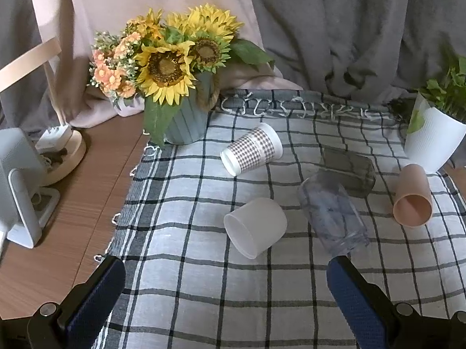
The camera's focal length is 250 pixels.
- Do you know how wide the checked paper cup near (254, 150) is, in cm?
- 5.9 cm.
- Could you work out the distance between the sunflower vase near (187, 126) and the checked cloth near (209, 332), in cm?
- 36.6 cm.
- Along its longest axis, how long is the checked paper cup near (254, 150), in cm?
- 10.6 cm.
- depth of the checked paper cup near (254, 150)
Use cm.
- 40.7 cm.
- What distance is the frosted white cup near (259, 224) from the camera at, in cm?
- 30.0 cm.
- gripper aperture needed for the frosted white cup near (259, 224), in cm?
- 8.3 cm.
